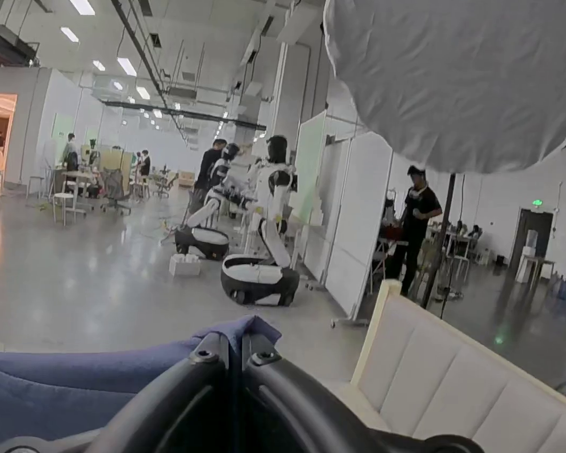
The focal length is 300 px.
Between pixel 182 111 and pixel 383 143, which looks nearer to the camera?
pixel 383 143

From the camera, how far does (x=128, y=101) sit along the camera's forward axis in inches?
240.51

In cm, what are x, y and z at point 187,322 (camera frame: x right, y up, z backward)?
(-69.7, -73.0, -212.2)

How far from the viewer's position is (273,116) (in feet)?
18.19

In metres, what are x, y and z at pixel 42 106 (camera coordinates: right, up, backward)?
(-5.007, 2.522, -4.638)

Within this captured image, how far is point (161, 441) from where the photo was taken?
5.4cm

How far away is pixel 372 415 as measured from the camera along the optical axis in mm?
787

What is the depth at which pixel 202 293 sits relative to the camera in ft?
8.84

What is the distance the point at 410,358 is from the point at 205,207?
328.0 cm

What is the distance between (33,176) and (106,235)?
9.765 feet

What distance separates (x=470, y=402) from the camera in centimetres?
52.6

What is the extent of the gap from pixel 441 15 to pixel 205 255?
3443 mm

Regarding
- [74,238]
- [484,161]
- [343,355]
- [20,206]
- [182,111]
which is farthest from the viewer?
[182,111]

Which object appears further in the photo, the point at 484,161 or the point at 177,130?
the point at 177,130

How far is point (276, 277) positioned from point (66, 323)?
173.4 cm

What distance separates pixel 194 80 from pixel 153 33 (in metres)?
1.65

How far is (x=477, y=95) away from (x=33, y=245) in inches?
156.15

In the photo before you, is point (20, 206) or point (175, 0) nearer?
point (20, 206)

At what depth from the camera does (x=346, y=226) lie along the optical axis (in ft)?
10.14

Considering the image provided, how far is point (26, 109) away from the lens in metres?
4.50

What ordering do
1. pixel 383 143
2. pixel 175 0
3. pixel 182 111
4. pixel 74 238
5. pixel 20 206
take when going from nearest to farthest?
pixel 383 143 → pixel 74 238 → pixel 20 206 → pixel 175 0 → pixel 182 111

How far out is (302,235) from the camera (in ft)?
13.79

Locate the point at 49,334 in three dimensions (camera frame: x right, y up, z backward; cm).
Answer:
(-141.1, -70.9, -141.6)
